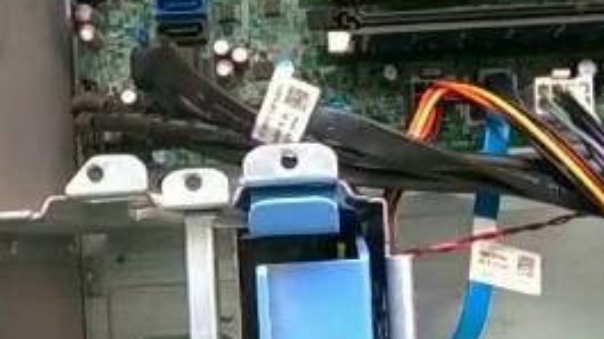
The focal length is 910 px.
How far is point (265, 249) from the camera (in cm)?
16.9
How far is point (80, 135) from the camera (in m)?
0.307
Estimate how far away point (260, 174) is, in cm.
16.6
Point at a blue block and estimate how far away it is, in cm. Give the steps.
Position in the image: (317, 335)
Edge pixels: (260, 328), (372, 322)
Apparent size = sqrt((372 - 260)**2 + (328 - 322)**2) = 112 px
Real size ~ 2.1 cm
Depth = focal length * real size / apparent size = 910 * 2.1 / 112 = 17.1 cm
